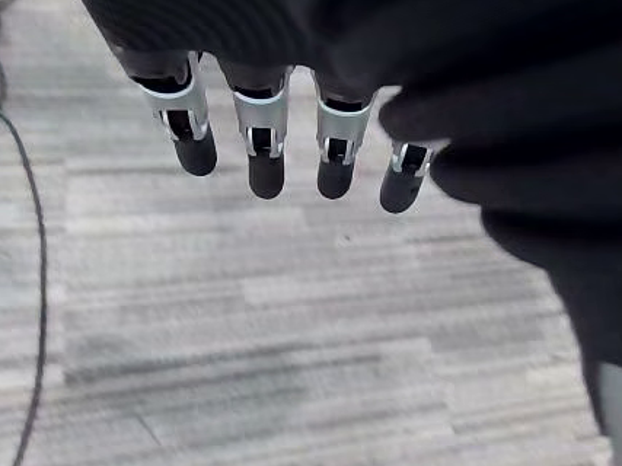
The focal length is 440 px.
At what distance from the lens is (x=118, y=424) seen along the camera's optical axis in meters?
0.508

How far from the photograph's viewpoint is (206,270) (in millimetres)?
591

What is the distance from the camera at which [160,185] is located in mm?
638

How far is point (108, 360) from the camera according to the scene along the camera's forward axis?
0.537 meters

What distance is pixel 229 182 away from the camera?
0.648 m

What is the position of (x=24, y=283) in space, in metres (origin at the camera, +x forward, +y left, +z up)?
(0.570, 0.348, -0.062)

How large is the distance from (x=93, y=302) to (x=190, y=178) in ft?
0.672

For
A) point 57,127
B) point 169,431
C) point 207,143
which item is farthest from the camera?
point 57,127

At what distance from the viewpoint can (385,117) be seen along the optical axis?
0.067 m

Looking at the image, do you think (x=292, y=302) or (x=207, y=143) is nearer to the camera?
(x=207, y=143)

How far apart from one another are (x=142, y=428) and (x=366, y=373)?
266 millimetres

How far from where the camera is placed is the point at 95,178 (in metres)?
0.637

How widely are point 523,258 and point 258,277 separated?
0.542 meters

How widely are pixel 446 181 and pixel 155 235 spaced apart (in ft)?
1.926

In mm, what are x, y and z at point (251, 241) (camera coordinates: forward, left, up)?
(612, 81, -12)

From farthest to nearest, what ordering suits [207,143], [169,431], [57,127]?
[57,127] > [169,431] > [207,143]

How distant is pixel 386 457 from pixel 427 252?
275mm

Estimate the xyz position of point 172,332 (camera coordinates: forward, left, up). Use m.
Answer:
(0.554, 0.169, -0.123)

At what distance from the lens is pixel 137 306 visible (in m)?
0.566

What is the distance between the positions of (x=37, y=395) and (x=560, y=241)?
599 millimetres

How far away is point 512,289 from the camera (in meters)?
0.601

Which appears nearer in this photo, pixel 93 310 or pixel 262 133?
pixel 262 133

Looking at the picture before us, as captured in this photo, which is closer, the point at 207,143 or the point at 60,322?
the point at 207,143
